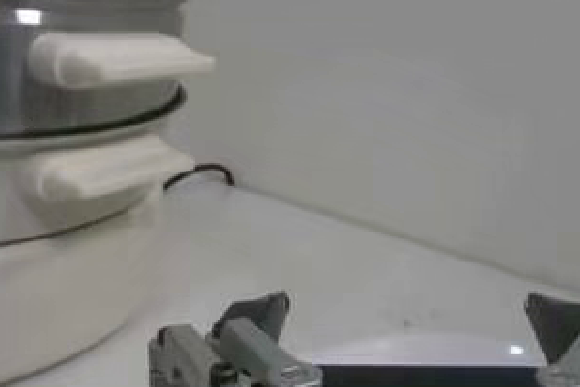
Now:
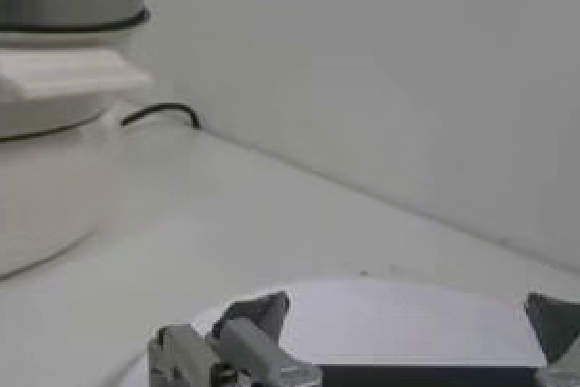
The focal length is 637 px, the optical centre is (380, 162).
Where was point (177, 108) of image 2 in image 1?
[212, 167]
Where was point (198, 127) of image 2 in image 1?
[233, 184]
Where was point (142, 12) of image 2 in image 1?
[179, 92]
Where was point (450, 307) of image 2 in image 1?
[498, 357]
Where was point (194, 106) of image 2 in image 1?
[228, 164]
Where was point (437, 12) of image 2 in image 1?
[459, 57]
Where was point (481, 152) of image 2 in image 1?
[513, 190]
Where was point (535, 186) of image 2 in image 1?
[570, 221]
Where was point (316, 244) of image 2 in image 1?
[359, 297]
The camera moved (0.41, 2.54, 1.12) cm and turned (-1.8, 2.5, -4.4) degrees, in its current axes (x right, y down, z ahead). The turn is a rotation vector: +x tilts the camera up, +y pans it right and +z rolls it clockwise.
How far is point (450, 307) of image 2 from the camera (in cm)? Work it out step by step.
Match in image 1: (498, 357)
Lens distortion: small
Corrected for the turn = (498, 357) rotated by (1.8, -2.5, 4.4) degrees = (454, 341)
Shift in y = 341 - 307 = 34 px
Pixels from centre = 341 - 162 = 179 px
Depth = (focal length · move down - pixels from centre · move ahead) / shift = (637 · 2.54 - 179 · 1.12) / 34 = (1617.98 - 200.48) / 34 = 1417.5 / 34 = 41.7 cm
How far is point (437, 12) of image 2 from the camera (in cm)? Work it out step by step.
Match in image 1: (459, 57)
Lens distortion: small
Corrected for the turn = (459, 57) rotated by (1.8, -2.5, 4.4) degrees = (440, 42)
Shift in y = 42 - 12 = 30 px
Pixels from centre = 42 - 162 = -120 px
Depth = (focal length · move down - pixels from centre · move ahead) / shift = (637 · 2.54 - (-120) · 1.12) / 30 = (1617.98 - (-134.4)) / 30 = 1752.38 / 30 = 58.4 cm
